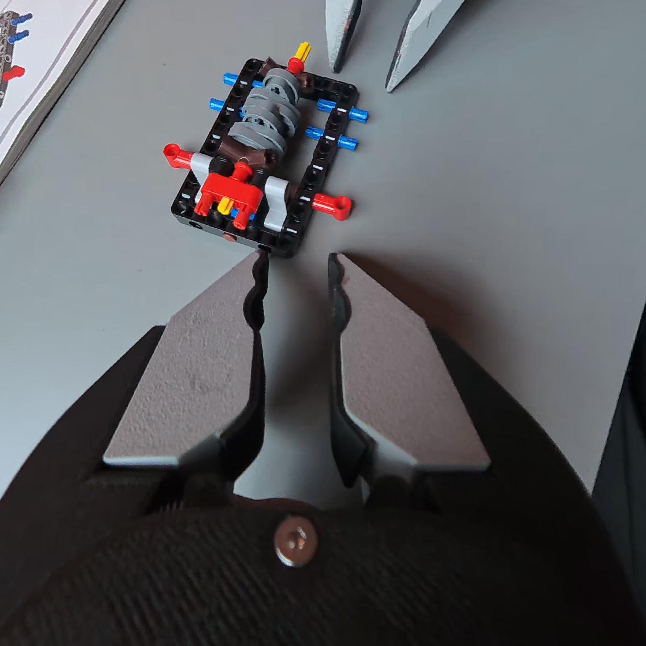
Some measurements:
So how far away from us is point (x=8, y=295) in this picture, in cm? That's 14.9 centimetres.
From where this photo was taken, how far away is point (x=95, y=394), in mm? It's about 74 millimetres away.
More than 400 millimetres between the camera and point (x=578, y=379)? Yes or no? No
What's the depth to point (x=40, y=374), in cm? 14.5 centimetres or so.
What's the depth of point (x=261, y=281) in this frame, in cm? Approximately 12.0 centimetres.
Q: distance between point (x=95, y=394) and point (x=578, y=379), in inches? 6.4 inches
